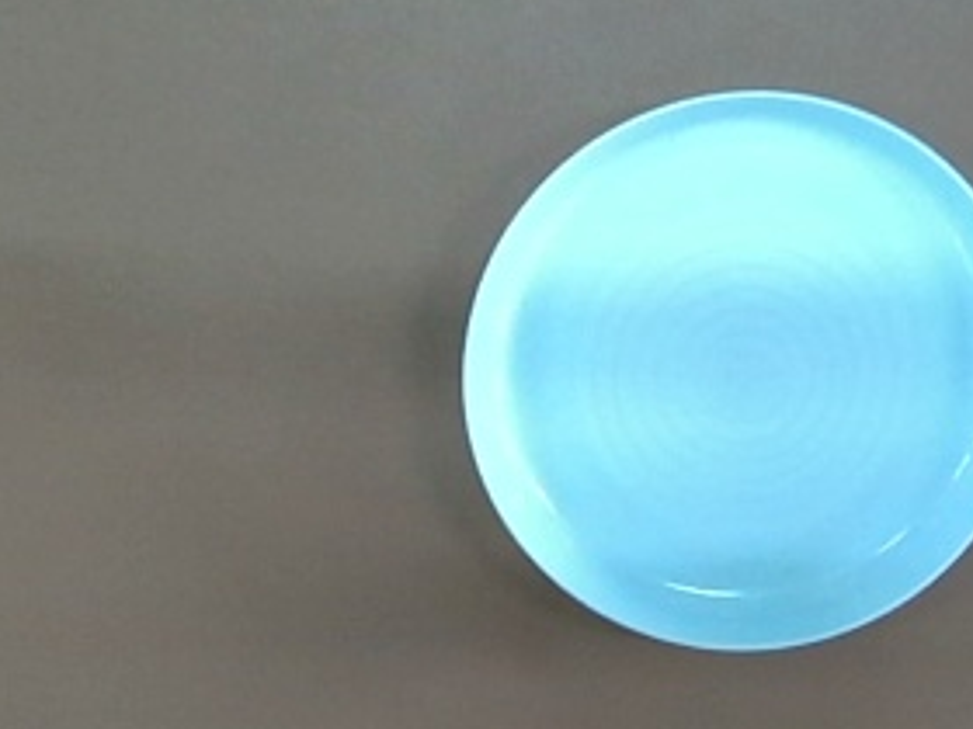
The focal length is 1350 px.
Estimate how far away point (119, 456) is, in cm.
46.5
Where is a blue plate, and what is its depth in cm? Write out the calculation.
Pixel: (748, 362)
Endpoints: (750, 91), (750, 650)
Apparent size = 650 - 91 = 559 px
Actual size ≈ 18.5 cm
Distance = focal length * actual size / apparent size = 1350 * 18.5 / 559 = 44.7 cm
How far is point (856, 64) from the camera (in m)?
0.419
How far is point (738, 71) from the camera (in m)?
0.420
